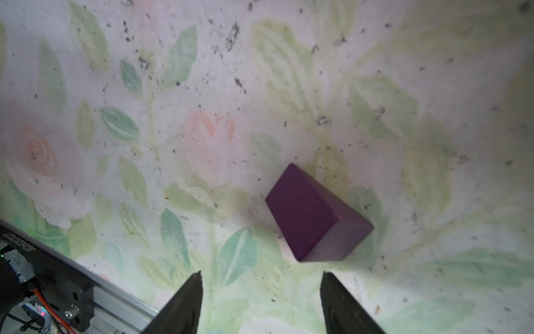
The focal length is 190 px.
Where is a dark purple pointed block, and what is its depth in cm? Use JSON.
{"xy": [323, 228], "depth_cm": 8.2}
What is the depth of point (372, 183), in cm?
9.9
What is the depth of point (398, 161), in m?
0.094
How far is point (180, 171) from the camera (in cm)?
13.1
